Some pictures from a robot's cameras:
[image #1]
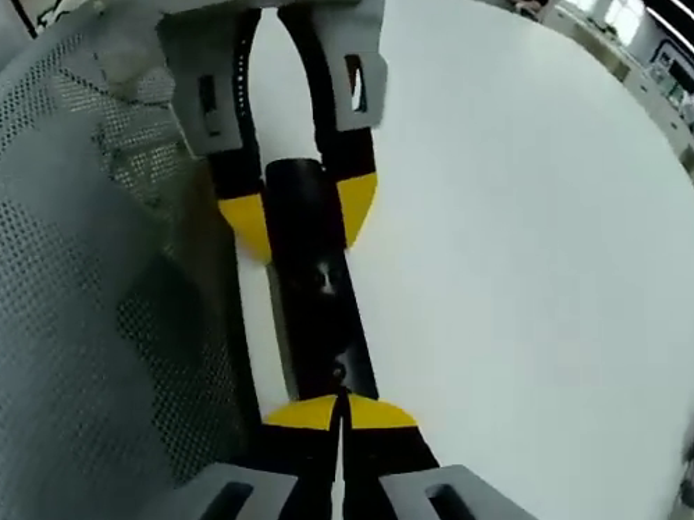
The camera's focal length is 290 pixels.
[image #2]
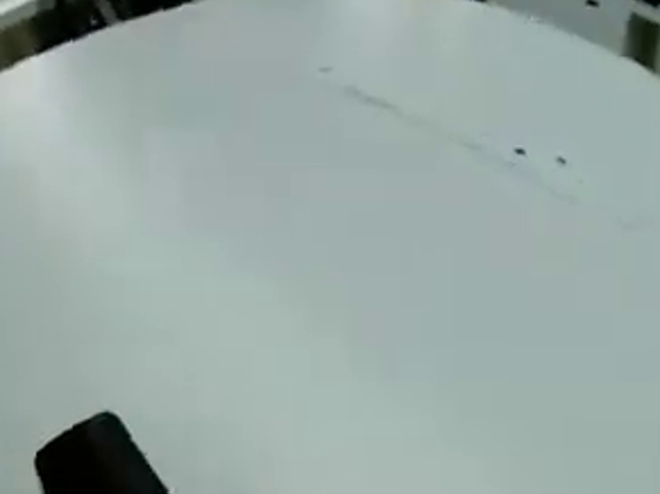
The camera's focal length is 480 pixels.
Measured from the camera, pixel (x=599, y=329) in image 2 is 20.8 centimeters away.
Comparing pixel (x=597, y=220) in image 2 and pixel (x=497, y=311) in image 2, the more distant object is pixel (x=597, y=220) in image 2.
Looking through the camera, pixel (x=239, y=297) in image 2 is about 21.4 centimeters away.
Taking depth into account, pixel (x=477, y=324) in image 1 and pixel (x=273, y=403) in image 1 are 12.3 centimeters apart.
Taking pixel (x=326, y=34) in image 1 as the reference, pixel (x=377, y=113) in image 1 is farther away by 2.8 centimeters.
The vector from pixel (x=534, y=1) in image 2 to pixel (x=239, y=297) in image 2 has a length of 241.3 centimeters.
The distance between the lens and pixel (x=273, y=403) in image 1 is 13.2 centimeters.
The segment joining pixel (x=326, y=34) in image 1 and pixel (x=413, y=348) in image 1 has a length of 15.7 centimeters.
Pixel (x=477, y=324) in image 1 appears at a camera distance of 16.0 centimeters.
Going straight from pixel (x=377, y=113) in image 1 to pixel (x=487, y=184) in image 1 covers 13.0 centimeters.
